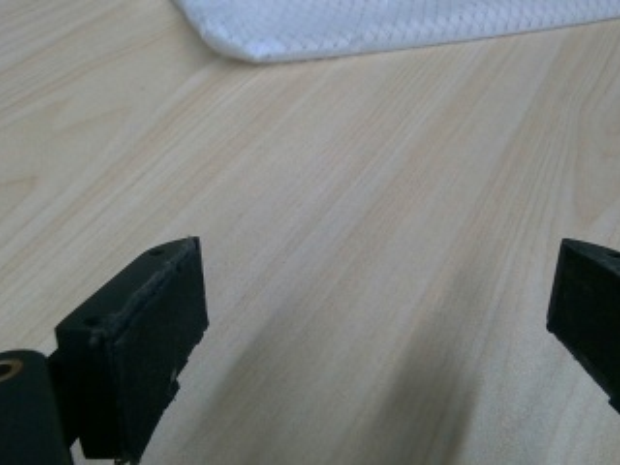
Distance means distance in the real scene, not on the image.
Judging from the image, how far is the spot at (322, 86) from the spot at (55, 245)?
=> The distance is about 4.5 inches.
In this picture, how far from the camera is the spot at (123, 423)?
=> Somewhere near 2.6 inches.
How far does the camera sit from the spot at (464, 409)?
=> Around 4.5 inches.
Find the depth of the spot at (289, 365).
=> The depth is 4.7 inches.
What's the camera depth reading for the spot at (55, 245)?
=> It's about 5.4 inches away.
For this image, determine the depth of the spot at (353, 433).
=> The spot at (353, 433) sits about 4.4 inches away.
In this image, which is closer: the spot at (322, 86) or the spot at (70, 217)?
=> I'd say the spot at (70, 217).
